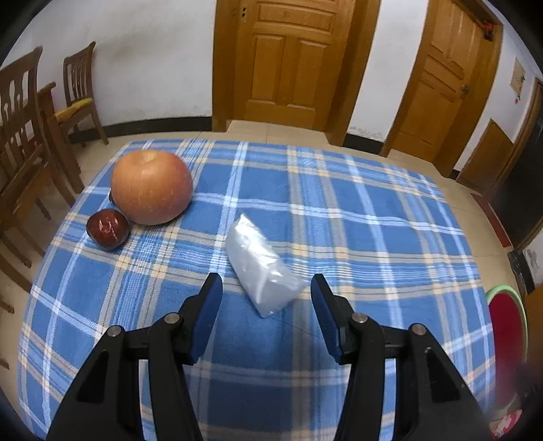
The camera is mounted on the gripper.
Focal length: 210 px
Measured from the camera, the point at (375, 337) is 62 mm away.
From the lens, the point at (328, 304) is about 88 mm away.
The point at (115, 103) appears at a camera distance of 1080 mm.
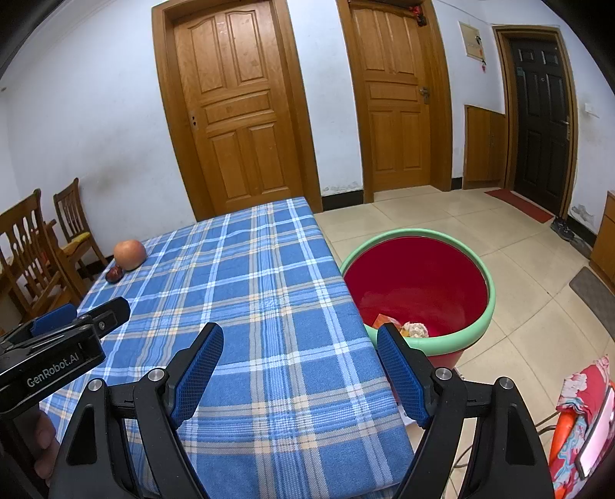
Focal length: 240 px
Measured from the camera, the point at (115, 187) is 1346 mm away.
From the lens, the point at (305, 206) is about 506 mm away.
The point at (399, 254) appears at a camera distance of 401 mm.
